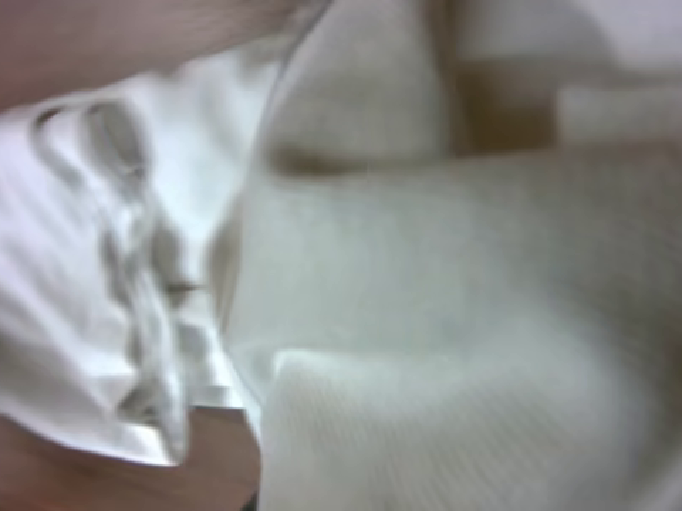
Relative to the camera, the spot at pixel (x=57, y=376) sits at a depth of 239 millimetres.
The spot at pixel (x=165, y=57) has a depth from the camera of 161 millimetres.
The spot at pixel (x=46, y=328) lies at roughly 231 millimetres from the camera.
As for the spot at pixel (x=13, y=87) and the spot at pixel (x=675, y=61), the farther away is the spot at pixel (x=13, y=87).
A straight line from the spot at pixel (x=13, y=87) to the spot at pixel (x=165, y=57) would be 80 millimetres long.
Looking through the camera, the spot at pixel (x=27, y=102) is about 194 millimetres away.
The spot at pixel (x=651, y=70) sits 117 millimetres from the camera.
